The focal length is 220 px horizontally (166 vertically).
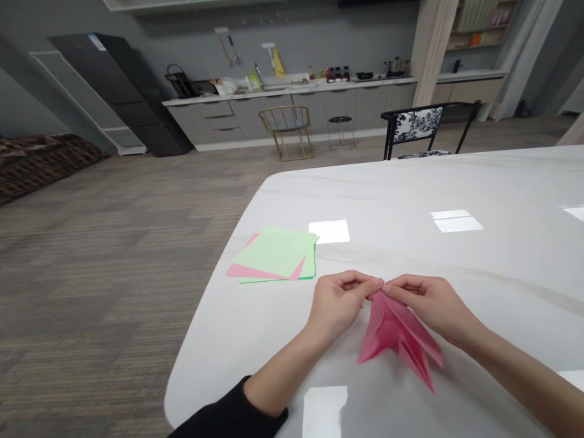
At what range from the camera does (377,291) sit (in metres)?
0.274

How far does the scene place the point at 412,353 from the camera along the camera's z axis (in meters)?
0.234

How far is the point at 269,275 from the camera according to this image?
429 mm

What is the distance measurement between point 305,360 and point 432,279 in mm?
191

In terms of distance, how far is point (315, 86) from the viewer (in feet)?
9.299

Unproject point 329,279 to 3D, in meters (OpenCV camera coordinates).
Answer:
(0.050, 0.107, 0.276)

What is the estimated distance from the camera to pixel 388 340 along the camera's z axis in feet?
0.850

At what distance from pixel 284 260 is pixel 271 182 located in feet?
1.364

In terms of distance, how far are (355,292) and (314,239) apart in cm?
25.2

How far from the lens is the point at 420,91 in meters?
2.517

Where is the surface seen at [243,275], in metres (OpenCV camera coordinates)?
(-0.091, 0.149, 0.447)

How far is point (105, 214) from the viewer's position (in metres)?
2.389

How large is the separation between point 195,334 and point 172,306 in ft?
3.449

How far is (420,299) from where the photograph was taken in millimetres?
222

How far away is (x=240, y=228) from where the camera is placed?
1.967ft

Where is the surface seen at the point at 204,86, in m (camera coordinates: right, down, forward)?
(-1.114, -2.361, 3.297)
